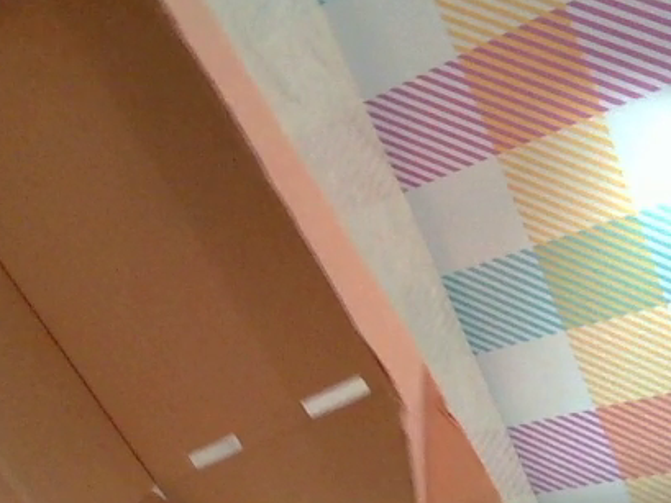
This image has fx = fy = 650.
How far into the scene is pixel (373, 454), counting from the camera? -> 0.176 meters
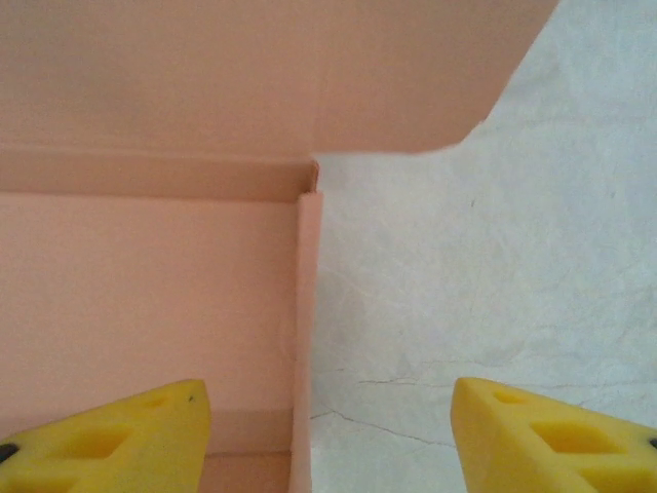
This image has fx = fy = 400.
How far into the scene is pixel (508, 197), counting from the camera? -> 0.170 meters
